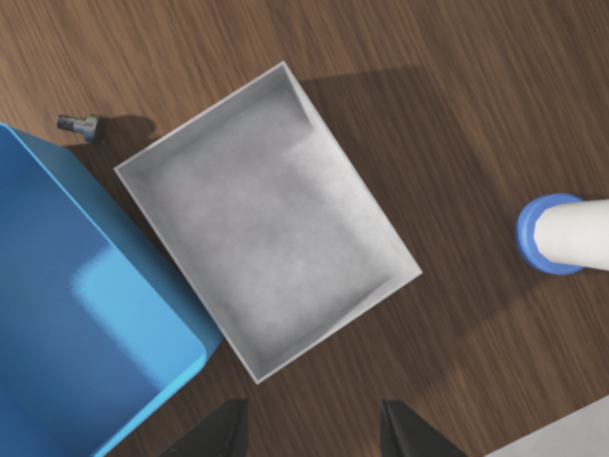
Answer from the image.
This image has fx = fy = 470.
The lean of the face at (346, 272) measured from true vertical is 90 degrees.
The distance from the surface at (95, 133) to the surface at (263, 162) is 6.9 inches.
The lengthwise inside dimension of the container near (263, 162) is 9.5 inches.
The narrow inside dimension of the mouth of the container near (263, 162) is 7.4 inches.
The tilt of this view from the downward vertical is 2 degrees.
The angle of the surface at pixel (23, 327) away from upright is 90 degrees.
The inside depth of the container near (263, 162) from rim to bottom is 2.4 inches.
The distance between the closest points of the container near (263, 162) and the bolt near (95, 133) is 1.9 inches.
